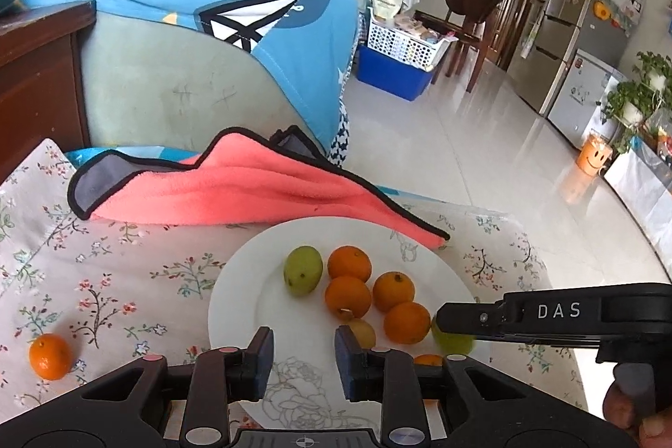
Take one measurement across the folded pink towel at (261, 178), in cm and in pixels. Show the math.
Actual span ≈ 7.8 cm
Opposite edges: (257, 223), (265, 138)
Apparent span = √((265 - 257)² + (223 - 138)²) = 85 px
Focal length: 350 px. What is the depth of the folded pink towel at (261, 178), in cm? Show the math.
Depth = focal length × actual span / apparent span = 350 × 7.8 / 85 = 32.1 cm
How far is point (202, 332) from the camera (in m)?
0.218
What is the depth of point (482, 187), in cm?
111.2
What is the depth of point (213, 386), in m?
0.080
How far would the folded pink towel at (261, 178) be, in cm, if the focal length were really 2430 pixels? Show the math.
Depth = focal length × actual span / apparent span = 2430 × 7.8 / 85 = 223.0 cm
